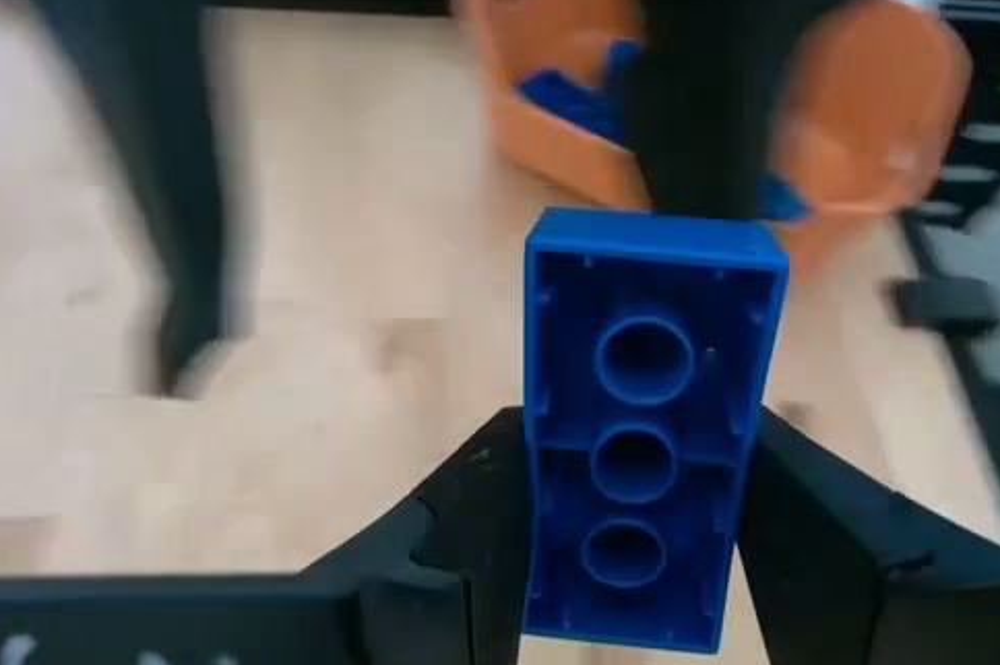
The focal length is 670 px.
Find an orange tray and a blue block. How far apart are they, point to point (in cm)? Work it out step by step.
Orange tray: pixel (546, 7), depth ≈ 34.6 cm
Blue block: pixel (655, 288), depth ≈ 8.2 cm
Gap in the image plane ≈ 16.5 cm
Depth gap = 34.6 - 8.2 = 26.4 cm
Total distance = √(gap in the image plane² + depth gap²) = √(16.5² + 26.4²) = 31.1 cm
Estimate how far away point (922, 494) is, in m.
0.270
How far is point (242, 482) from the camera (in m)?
0.244
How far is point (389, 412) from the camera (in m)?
0.263
